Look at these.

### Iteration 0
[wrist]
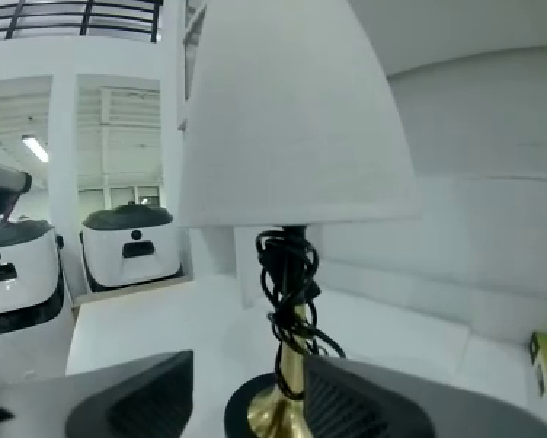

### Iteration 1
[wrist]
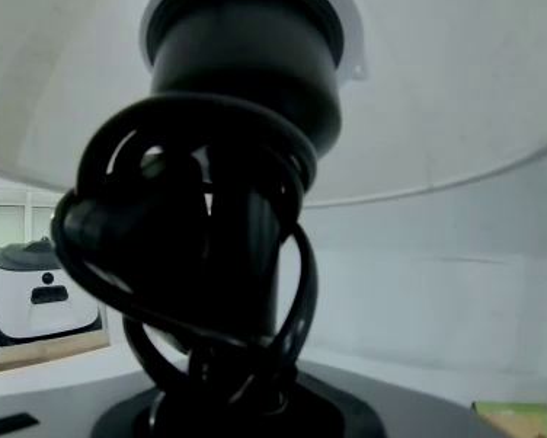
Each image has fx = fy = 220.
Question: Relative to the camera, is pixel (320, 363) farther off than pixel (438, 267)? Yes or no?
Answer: Yes.

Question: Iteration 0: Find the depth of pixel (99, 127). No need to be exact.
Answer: Roughly 256 cm.

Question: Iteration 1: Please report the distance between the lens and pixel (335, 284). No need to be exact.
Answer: Roughly 43 cm.

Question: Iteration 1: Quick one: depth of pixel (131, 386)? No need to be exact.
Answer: Roughly 31 cm.

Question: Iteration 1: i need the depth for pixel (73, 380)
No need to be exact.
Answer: Roughly 28 cm.

